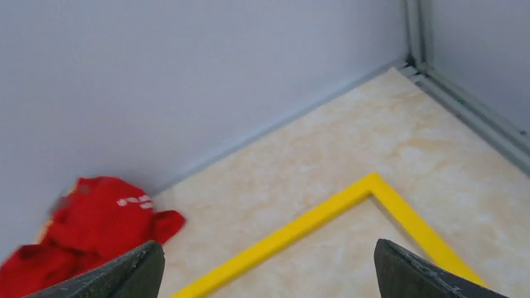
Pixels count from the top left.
[request] Measure the sideways offset of the cloth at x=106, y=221 from the jaws. Use cm. A rough figure will do.
[reply] It comes to 23 centimeters left.
[request] How much reach is still needed along the approach axis to get level with the cloth? Use cm. A rough figure will do.
[reply] That'd be 21 centimeters.
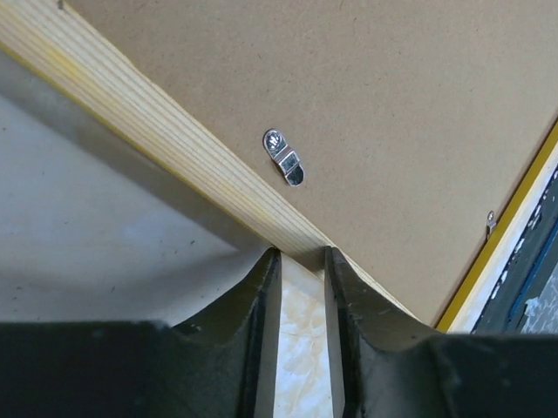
[request] How much reach is still needed along the approach axis to get level with the small metal clip at x=282, y=154? Use cm. A rough figure will do.
[reply] That'd be 3 centimeters.
